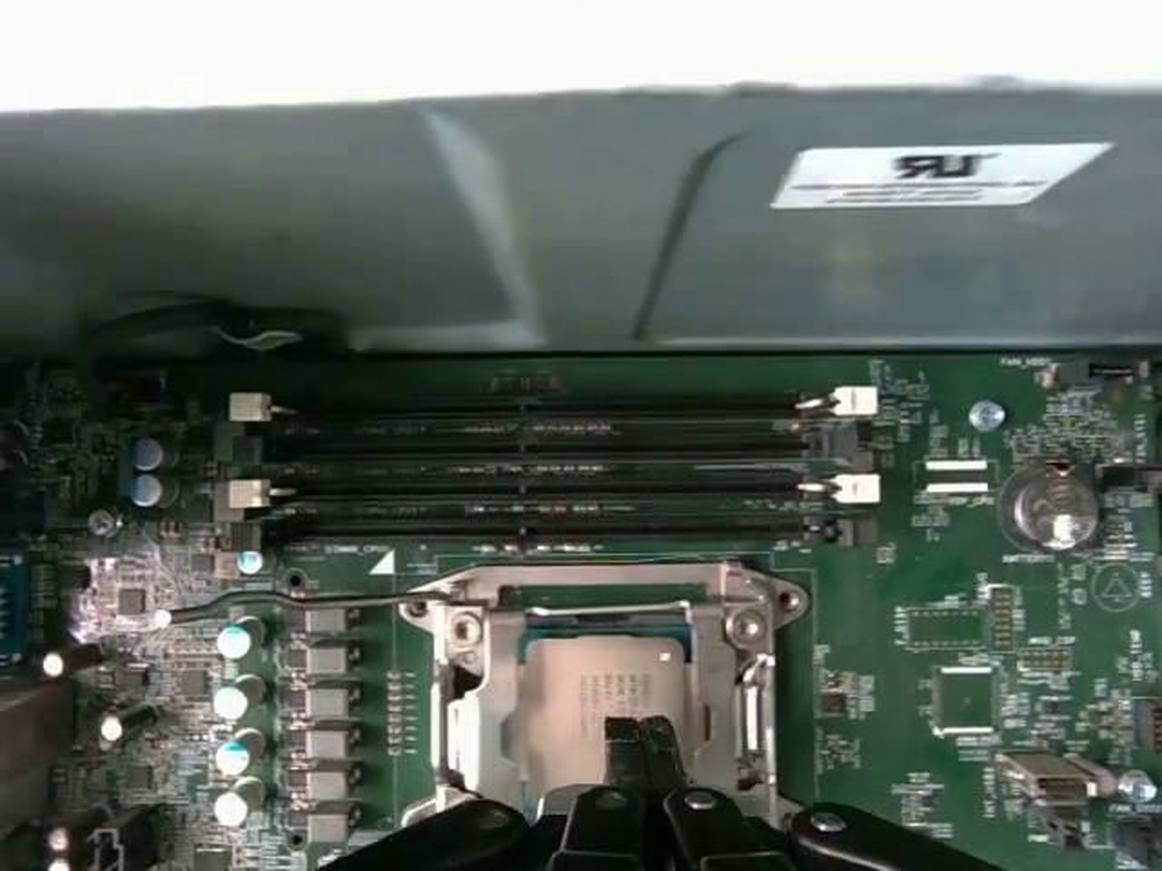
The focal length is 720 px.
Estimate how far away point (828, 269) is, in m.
0.114
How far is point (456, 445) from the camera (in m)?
0.184
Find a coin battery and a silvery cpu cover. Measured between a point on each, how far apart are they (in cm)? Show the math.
Coin battery: pixel (1048, 507), depth ≈ 17.8 cm
Silvery cpu cover: pixel (467, 697), depth ≈ 17.2 cm
Offset in the image plane ≈ 15.1 cm
Depth offset = 17.8 - 17.2 = 0.6 cm
Straight-line distance = √(offset in the image plane² + depth offset²) = √(15.1² + 0.6²) = 15.1 cm
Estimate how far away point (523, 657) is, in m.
0.175
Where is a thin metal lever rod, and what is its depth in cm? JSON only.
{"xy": [275, 596], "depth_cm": 18.2}
